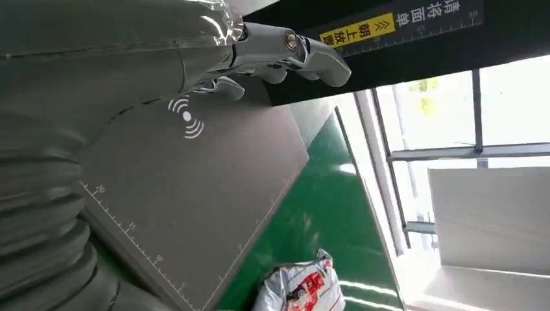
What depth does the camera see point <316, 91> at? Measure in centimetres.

42.6 centimetres

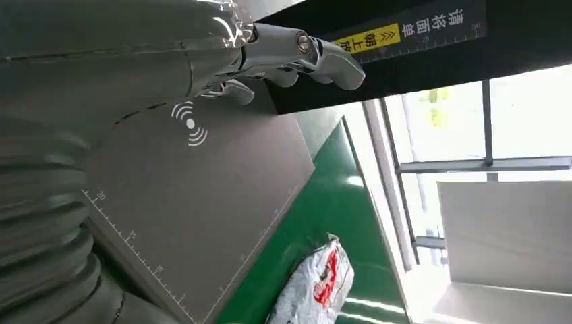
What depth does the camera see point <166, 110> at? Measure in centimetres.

32.3 centimetres

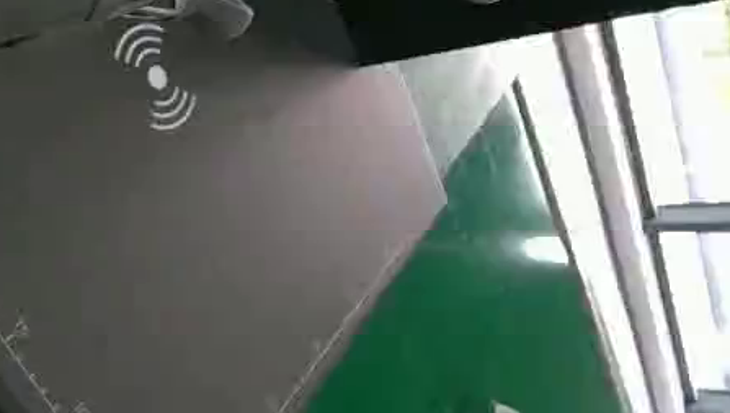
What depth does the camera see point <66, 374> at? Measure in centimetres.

30.1 centimetres

